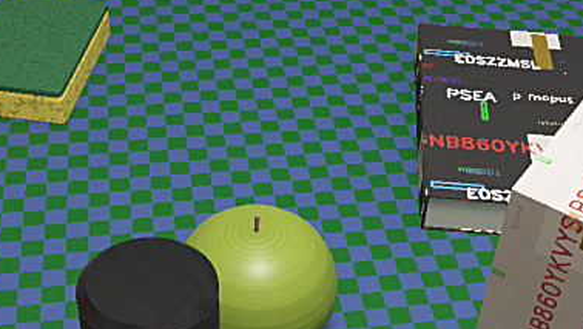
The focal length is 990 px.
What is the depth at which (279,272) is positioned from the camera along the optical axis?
46.5 cm

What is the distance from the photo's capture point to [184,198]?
606mm

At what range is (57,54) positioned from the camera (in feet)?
2.19

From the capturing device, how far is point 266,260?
466mm

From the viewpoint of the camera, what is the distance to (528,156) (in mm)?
608

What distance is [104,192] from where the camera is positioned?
1.993ft
